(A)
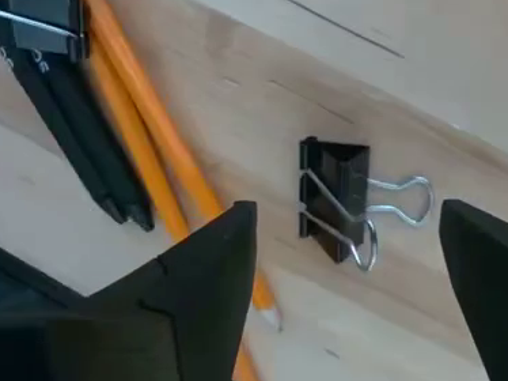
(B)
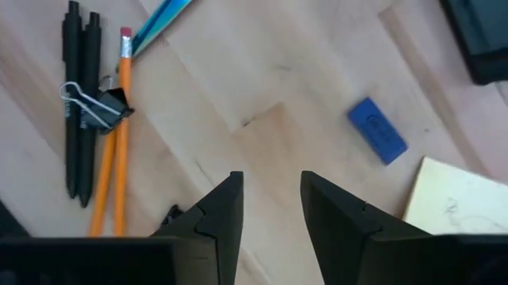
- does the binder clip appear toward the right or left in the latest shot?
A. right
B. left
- B. left
